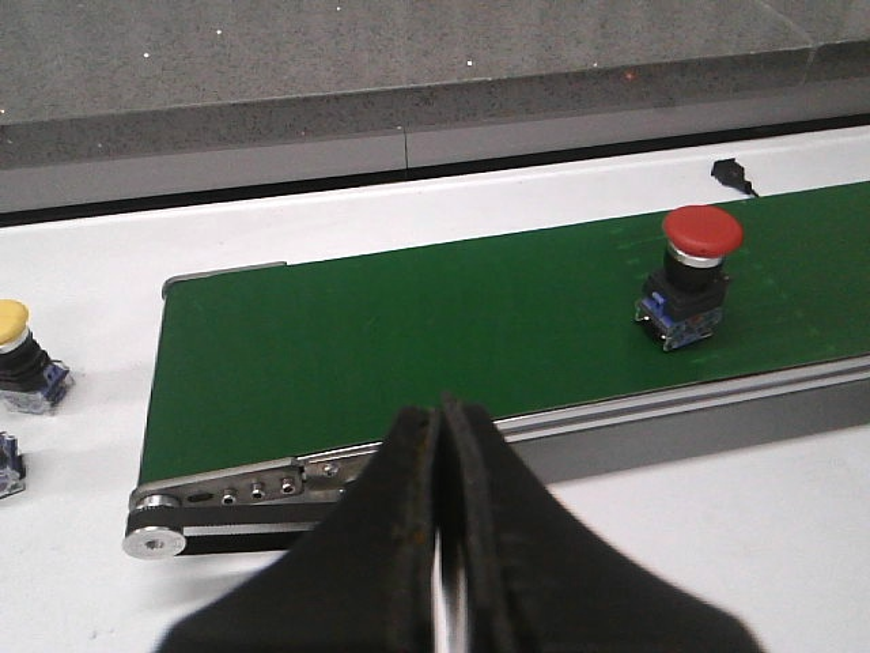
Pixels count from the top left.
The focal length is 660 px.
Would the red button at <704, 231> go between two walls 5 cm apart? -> yes
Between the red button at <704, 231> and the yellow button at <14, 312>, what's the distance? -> 39.9 cm
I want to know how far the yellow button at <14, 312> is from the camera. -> 40.7 cm
